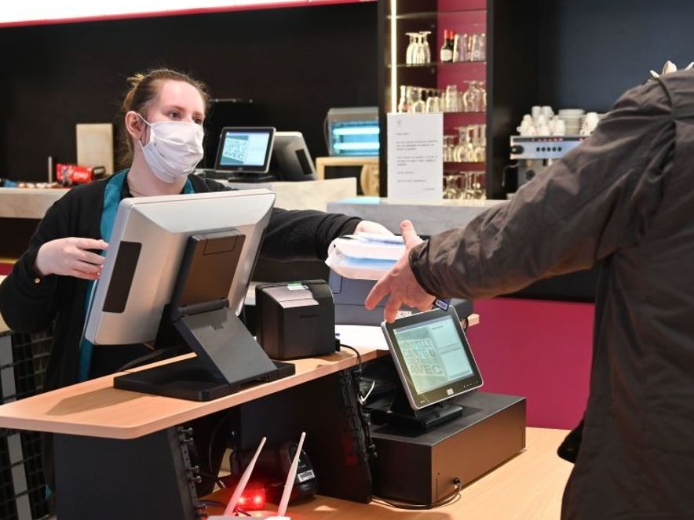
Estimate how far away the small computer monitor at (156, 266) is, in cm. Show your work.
Edges: (85, 337), (274, 194)
True size ≈ 43.4 cm
Apparent size = √((274 - 85)² + (337 - 194)²) = 237 px
Focal length ≈ 1050 px
Depth = focal length × true size / apparent size = 1050 × 43.4 / 237 = 192.3 cm
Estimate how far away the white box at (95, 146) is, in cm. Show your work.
Edges: (107, 123), (107, 174)
True size ≈ 37.2 cm
Apparent size = 174 - 123 = 51 px
Depth = focal length × true size / apparent size = 1050 × 37.2 / 51 = 765.9 cm
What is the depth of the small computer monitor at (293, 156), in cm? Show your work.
Edges: (293, 131), (293, 181)
True size ≈ 25.1 cm
Apparent size = 181 - 131 = 50 px
Depth = focal length × true size / apparent size = 1050 × 25.1 / 50 = 527.1 cm
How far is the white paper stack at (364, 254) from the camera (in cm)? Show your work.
Edges: (327, 251), (401, 255)
True size ≈ 15.3 cm
Apparent size = √((401 - 327)² + (255 - 251)²) = 74 px
Depth = focal length × true size / apparent size = 1050 × 15.3 / 74 = 217.1 cm
